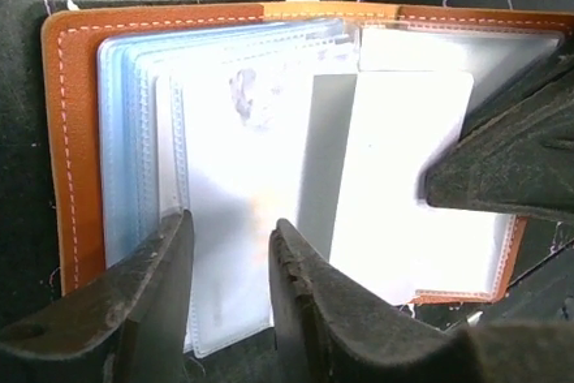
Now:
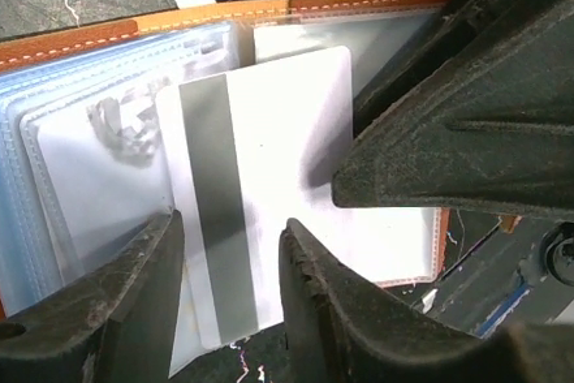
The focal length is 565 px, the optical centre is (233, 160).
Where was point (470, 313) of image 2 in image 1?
hidden
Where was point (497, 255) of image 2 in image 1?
[545, 288]
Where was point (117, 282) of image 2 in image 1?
on the gripper
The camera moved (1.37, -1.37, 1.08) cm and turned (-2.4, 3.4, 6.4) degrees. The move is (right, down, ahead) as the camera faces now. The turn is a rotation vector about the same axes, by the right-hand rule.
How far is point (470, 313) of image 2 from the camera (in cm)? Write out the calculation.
In image 1: hidden, so can't triangulate
Depth ≈ 30.9 cm
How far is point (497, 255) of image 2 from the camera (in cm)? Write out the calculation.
In image 1: (545, 288)
Lens distortion: small
With the camera's turn undone = (545, 288) rotated by (2.4, -3.4, -6.4) degrees = (511, 228)
Parallax in y = 228 − 255 = -27 px
Pixels from centre = 228 − 160 = 68 px
Depth = (focal length × move down − pixels from centre × move ahead) ÷ parallax = (565 × (-1.37) − 68 × 1.08) ÷ (-27) = (-774.05 − 73.44) ÷ (-27) = -847.49 ÷ (-27) = 31.4 cm
